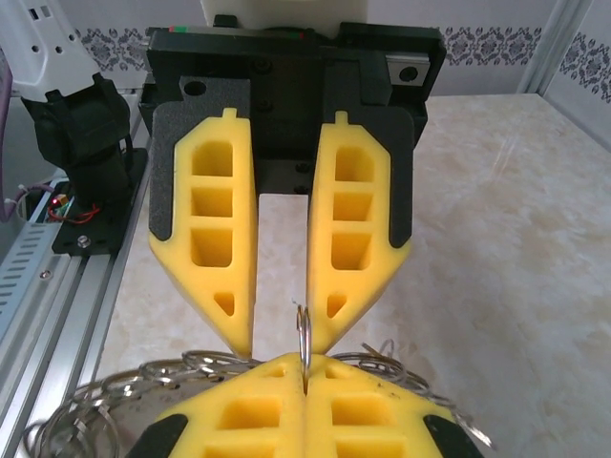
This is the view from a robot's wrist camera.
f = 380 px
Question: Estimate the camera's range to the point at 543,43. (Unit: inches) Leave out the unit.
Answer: 28.5

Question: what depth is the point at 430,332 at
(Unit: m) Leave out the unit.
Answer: 0.356

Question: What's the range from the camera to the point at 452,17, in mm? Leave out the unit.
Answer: 679

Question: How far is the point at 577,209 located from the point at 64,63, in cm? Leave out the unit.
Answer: 61.2

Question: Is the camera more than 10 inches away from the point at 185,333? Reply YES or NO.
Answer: YES

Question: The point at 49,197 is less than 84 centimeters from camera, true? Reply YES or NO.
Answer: YES

